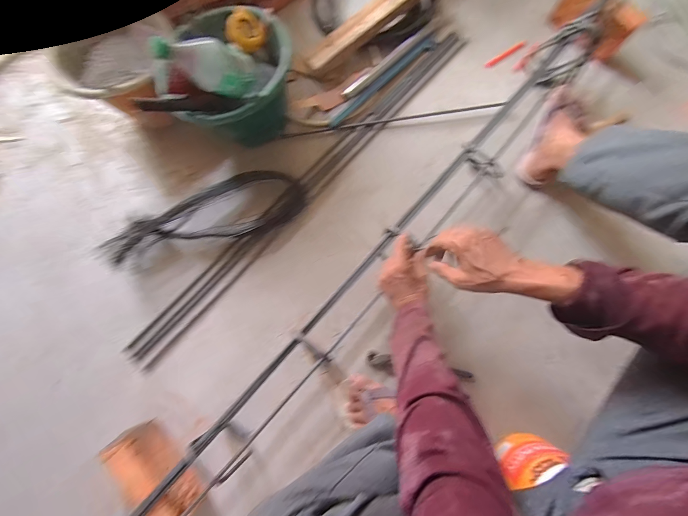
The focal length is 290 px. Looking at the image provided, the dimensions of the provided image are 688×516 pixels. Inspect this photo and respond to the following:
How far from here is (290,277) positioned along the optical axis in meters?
0.677

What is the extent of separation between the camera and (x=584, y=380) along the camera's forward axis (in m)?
0.602

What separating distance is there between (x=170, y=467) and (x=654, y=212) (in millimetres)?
885

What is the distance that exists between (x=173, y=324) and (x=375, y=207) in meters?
0.534

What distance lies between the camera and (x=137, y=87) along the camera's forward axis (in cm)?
60.2

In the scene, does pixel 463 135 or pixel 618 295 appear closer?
pixel 618 295

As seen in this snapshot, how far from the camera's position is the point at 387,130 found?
726 mm

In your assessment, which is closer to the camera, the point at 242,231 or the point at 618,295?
the point at 618,295

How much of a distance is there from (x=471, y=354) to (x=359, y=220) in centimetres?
39.0

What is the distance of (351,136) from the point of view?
0.732 meters

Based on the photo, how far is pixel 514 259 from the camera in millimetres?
376

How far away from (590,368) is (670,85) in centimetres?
74.7

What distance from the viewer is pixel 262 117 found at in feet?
2.332

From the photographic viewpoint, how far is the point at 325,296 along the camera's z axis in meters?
0.669

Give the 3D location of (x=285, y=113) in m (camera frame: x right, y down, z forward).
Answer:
(-0.144, -0.356, 0.719)

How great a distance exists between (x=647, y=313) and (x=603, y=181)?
0.297m

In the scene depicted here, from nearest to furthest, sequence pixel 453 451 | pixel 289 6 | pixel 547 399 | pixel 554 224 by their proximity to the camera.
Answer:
pixel 453 451
pixel 547 399
pixel 554 224
pixel 289 6

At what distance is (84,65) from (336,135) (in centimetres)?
59.2

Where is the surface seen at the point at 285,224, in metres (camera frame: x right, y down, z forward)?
(-0.140, -0.081, 0.701)

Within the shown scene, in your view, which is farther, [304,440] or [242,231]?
[242,231]

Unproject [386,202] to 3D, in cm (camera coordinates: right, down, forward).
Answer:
(10.2, -13.3, 70.2)

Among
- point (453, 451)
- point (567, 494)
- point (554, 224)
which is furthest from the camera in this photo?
point (554, 224)

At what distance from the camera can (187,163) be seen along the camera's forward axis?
0.739 meters
